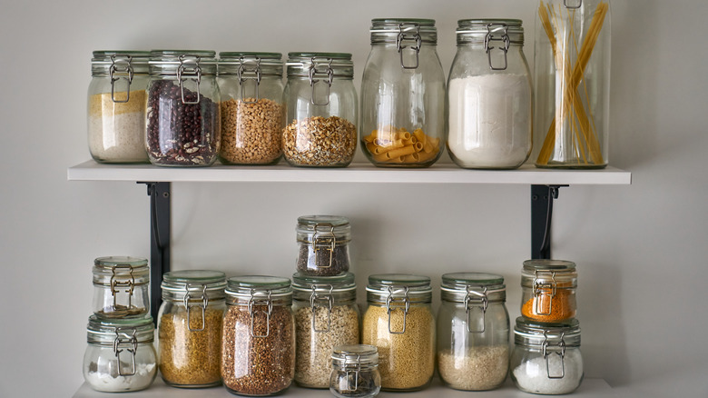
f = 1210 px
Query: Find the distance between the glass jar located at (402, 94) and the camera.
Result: 1.78 m
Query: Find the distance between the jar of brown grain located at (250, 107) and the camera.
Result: 1.77 m
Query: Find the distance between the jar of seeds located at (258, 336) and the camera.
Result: 1.78 m
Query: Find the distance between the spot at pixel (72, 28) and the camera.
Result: 1.92 m
